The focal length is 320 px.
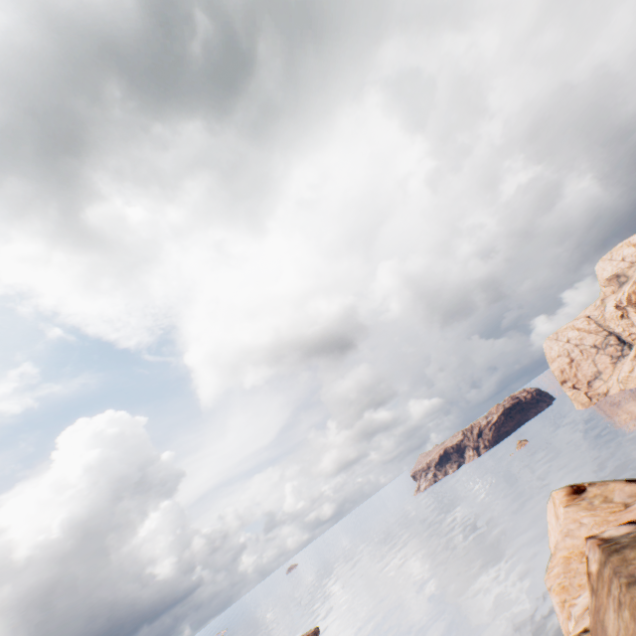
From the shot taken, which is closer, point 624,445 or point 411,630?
point 411,630

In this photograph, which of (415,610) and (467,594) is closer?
(467,594)

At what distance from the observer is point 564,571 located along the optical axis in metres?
14.4

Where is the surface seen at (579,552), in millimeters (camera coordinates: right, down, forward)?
(12004, 10729, 14578)

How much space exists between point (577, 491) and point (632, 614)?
20.1 metres

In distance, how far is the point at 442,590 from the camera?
68.6 meters

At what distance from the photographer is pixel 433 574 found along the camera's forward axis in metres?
78.9

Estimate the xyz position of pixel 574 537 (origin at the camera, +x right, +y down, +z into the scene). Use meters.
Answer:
(12.53, 10.69, 15.52)

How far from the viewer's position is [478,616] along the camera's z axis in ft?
173

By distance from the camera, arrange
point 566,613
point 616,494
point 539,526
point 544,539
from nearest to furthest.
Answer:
1. point 566,613
2. point 616,494
3. point 544,539
4. point 539,526

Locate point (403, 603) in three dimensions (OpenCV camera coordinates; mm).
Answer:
(20442, 67944, 75625)

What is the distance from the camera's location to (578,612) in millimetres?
11508

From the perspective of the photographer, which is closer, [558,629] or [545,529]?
[558,629]

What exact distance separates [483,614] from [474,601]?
18.0ft

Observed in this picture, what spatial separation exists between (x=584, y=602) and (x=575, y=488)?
1074 cm

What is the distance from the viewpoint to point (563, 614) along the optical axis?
12938 mm

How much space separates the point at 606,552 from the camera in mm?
5660

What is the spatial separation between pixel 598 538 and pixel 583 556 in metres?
11.6

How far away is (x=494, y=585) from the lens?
189ft

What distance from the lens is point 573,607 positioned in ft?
39.7

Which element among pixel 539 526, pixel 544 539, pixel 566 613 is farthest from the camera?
pixel 539 526

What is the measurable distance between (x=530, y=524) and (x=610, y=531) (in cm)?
8465

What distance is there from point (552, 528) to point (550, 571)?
908 cm
